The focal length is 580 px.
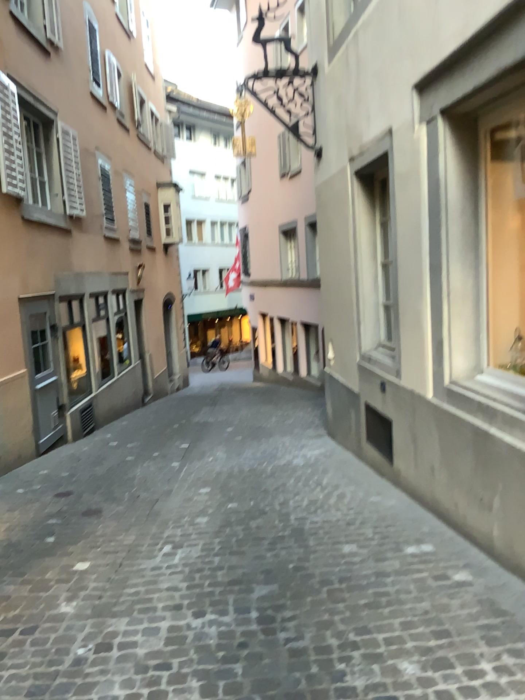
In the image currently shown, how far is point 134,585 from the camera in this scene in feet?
10.7

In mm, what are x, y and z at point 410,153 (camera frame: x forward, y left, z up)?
(3947, -1012, 1287)

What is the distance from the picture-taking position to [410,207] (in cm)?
402

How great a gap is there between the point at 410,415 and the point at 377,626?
2.05 metres

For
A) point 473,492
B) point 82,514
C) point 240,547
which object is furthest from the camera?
point 82,514

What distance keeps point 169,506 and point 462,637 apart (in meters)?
2.85

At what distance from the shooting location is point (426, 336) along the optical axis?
3.90 meters

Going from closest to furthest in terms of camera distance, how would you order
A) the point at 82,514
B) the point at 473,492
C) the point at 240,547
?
the point at 473,492 < the point at 240,547 < the point at 82,514

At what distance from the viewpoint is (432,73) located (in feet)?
11.4

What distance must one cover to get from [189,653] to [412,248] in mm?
2831

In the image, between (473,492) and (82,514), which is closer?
(473,492)

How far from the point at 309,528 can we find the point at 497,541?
129 centimetres

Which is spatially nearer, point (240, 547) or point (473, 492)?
point (473, 492)

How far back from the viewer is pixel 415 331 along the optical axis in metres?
4.09

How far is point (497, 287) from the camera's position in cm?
367

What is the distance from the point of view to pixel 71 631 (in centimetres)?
276

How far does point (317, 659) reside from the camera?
7.72 feet

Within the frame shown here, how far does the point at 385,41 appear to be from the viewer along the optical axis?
4340 millimetres

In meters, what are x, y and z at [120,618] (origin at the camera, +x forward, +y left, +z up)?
(2.88, 0.70, -1.37)

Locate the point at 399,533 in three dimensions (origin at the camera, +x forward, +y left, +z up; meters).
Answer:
(3.73, -0.89, -1.23)

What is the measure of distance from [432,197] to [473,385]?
3.99ft

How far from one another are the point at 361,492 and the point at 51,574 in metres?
2.39
